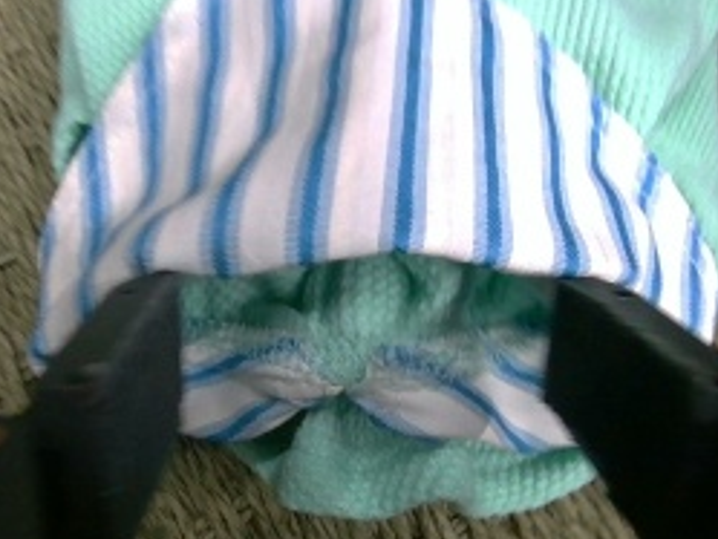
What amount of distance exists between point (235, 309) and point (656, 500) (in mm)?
63

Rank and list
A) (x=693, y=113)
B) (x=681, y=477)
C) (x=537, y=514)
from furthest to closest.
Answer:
1. (x=537, y=514)
2. (x=693, y=113)
3. (x=681, y=477)

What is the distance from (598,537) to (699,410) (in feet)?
0.312

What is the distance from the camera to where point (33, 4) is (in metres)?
0.154

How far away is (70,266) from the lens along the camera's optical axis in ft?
0.316

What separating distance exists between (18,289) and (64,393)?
94 mm

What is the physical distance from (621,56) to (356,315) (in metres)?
0.064

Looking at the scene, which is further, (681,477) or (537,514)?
(537,514)

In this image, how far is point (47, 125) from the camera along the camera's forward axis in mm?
149

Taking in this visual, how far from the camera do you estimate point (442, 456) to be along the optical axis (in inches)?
4.33

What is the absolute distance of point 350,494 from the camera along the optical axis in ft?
0.353

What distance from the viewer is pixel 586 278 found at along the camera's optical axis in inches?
3.67

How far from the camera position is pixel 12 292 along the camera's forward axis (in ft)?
0.465

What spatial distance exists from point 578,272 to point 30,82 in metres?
0.136

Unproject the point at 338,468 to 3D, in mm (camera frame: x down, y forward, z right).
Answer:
(34, 107, -4)

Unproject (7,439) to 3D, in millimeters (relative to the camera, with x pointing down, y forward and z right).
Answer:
(18, 62, -36)

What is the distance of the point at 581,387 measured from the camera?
88mm

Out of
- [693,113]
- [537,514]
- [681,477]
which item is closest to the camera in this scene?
[681,477]

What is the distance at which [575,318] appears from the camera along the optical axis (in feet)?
0.295

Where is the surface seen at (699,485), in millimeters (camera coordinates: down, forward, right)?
(24, 71, 37)

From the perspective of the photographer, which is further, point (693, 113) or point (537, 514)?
point (537, 514)

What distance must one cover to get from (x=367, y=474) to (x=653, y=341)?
0.052 meters
